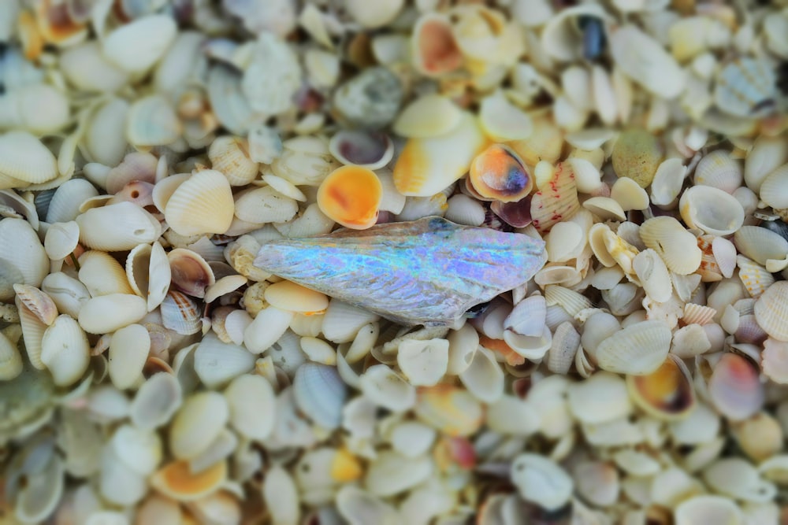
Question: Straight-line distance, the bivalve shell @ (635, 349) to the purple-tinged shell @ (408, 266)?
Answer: 1.7 in

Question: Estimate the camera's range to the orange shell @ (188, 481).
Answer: 6.1 in

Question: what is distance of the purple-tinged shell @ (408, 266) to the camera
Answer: 6.6 in

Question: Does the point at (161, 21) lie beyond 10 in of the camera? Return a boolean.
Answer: false

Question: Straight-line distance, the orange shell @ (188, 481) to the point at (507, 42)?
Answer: 3.5 in

